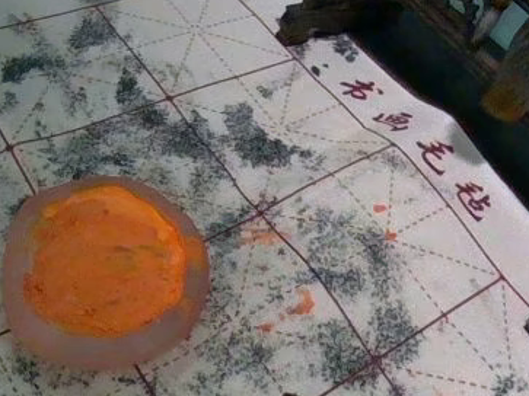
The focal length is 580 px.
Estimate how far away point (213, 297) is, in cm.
28.0
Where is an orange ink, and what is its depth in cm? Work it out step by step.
Pixel: (108, 256)
Edges: (35, 248), (184, 276)
Apparent span = sqrt((184 - 35)^2 + (276 - 248)^2) = 152 px
Physical span ≈ 6.9 cm
Distance from the camera = focal length * physical span / apparent span = 580 * 6.9 / 152 = 26.3 cm
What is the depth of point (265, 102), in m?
0.359
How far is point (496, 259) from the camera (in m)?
0.318
